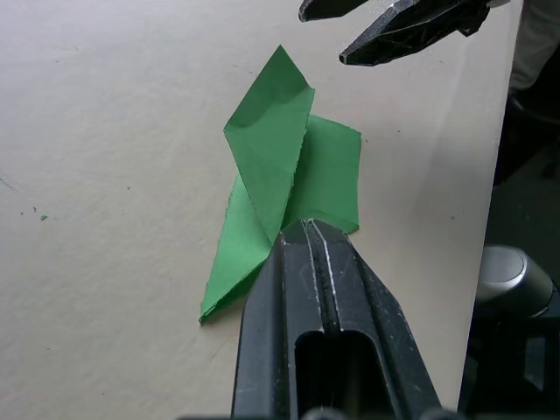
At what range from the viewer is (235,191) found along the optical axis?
176mm

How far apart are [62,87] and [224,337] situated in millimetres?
159

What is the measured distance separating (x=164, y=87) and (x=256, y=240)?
116 mm

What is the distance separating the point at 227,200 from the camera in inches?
6.86

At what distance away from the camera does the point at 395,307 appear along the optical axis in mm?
66

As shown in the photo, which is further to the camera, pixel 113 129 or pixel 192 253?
pixel 113 129

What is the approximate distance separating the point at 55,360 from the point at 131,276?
3.8 centimetres

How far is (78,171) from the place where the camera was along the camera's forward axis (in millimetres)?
161

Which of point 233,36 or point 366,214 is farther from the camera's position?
point 233,36

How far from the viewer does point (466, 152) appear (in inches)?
10.02

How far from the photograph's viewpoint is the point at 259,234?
6.23 inches

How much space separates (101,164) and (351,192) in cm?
13.3

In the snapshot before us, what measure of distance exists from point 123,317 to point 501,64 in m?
0.431

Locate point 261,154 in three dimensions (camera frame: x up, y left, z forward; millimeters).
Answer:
(25, 9, 157)

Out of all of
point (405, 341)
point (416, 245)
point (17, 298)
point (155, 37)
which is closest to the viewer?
point (405, 341)

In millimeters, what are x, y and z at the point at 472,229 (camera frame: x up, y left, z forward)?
(-13, -118, 211)

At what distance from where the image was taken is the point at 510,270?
38.6 centimetres

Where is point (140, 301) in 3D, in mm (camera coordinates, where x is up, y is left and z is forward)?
(-37, 57, 138)

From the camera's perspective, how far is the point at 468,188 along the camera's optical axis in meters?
0.232

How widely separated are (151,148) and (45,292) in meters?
0.084

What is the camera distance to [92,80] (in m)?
0.194

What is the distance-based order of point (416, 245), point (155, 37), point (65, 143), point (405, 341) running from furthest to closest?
point (155, 37), point (416, 245), point (65, 143), point (405, 341)
